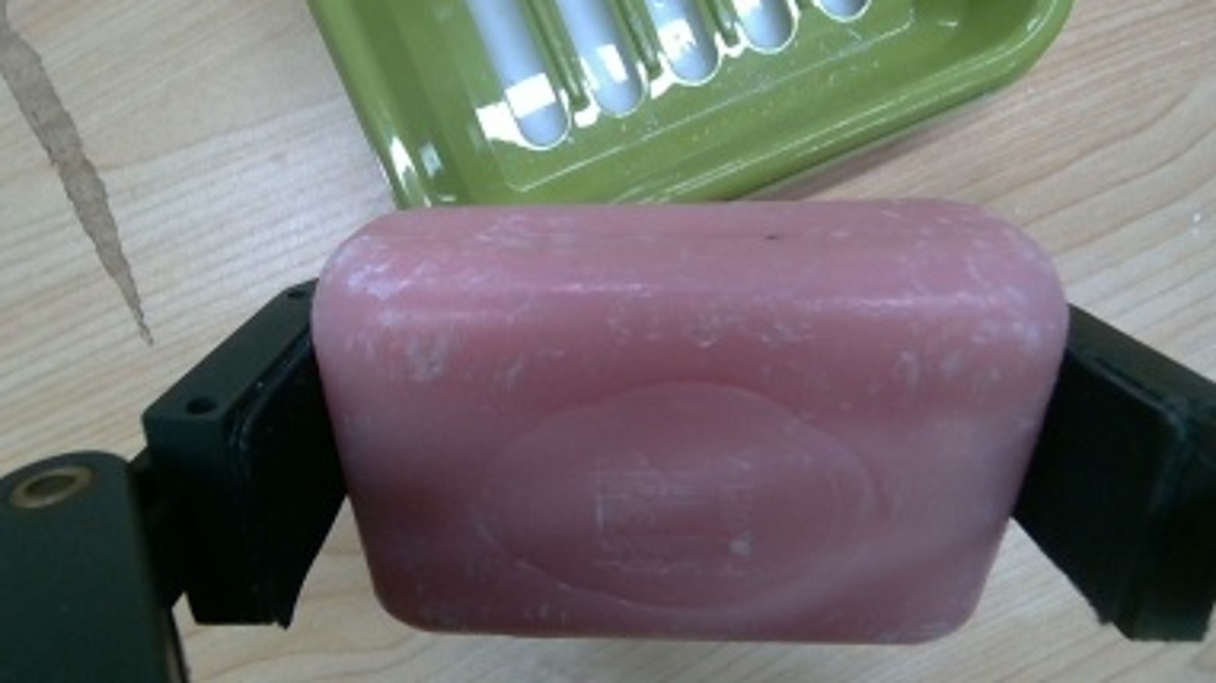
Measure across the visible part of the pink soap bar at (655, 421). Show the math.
True size ≈ 7.5 cm
Opposite edges: (336, 421), (1038, 421)
Apparent size = 1038 - 336 = 702 px
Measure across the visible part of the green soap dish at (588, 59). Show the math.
True size ≈ 12.3 cm
Opposite edges: (336, 62), (1032, 62)
Apparent size = 1032 - 336 = 696 px
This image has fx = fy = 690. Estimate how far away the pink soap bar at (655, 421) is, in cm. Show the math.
Depth = focal length · true size / apparent size = 690 · 7.5 / 702 = 7.4 cm
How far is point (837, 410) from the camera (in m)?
0.07
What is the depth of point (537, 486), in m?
0.08
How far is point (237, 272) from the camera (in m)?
0.16
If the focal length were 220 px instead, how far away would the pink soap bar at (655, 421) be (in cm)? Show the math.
Depth = focal length · true size / apparent size = 220 · 7.5 / 702 = 2.4 cm
